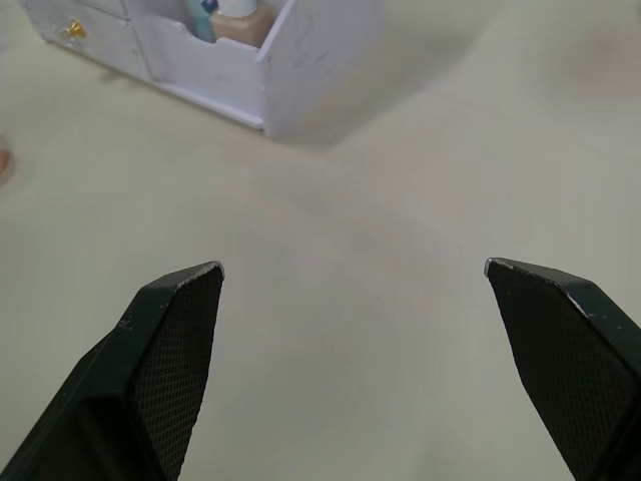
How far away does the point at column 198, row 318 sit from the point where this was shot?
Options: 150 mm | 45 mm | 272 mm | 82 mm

82 mm

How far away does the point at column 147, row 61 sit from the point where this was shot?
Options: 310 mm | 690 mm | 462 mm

310 mm

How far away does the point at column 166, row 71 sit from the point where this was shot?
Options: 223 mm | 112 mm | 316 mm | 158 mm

316 mm

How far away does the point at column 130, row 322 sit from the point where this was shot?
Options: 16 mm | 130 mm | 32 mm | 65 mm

65 mm

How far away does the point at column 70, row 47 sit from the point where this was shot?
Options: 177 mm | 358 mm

358 mm

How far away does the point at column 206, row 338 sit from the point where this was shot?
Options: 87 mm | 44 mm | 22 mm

87 mm

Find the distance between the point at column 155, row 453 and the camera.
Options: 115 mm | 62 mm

62 mm

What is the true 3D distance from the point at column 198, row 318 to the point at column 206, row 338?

7 mm.

